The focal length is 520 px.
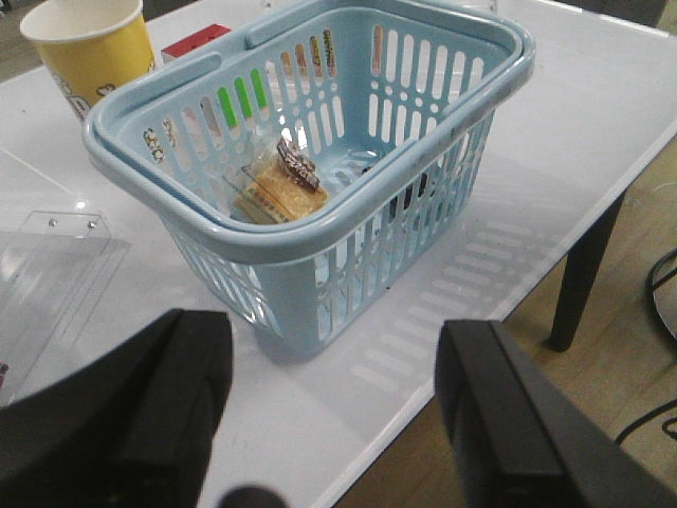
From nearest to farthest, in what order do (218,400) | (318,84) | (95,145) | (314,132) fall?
1. (218,400)
2. (95,145)
3. (318,84)
4. (314,132)

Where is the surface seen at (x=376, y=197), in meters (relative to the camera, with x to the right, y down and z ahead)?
(0.022, -0.019, 0.304)

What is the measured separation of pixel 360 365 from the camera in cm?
42.8

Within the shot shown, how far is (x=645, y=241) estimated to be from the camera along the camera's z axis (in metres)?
1.496

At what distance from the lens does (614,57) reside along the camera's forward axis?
72.2 cm

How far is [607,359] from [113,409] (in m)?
1.388

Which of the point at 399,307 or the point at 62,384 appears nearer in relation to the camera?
the point at 62,384

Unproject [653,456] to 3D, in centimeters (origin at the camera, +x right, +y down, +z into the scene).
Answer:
(66.1, 47.6, 109.8)

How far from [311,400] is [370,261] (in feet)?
0.391

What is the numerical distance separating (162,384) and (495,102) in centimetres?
33.4

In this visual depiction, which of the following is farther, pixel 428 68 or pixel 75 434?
pixel 428 68

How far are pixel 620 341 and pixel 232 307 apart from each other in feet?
3.785

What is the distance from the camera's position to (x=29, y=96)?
2.505 feet

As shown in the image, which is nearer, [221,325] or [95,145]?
[221,325]

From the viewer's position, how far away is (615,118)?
2.067ft

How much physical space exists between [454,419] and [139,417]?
0.183 ft

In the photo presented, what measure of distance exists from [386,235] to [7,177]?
504 mm

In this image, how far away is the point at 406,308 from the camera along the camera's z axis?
462 millimetres

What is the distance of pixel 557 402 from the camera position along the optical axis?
8.4 centimetres

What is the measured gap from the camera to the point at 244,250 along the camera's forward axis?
0.284m

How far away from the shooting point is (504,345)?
0.100 meters

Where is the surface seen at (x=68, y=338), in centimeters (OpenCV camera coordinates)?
(-24.3, 9.6, 46.9)

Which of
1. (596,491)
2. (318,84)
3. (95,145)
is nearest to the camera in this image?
(596,491)
